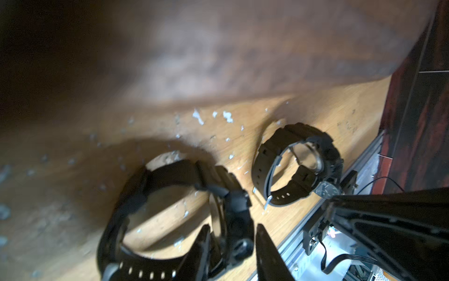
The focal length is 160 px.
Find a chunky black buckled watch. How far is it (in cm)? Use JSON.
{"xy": [217, 253], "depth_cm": 9.8}
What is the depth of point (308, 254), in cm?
28.0
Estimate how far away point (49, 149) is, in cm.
6.7
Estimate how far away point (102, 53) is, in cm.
6.8
